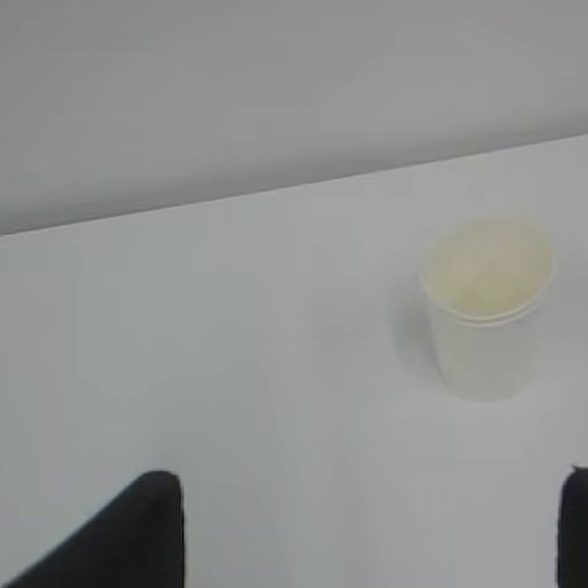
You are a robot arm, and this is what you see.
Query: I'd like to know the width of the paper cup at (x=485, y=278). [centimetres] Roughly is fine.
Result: 5 cm
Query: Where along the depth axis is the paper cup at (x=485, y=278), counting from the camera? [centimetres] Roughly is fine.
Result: 40 cm
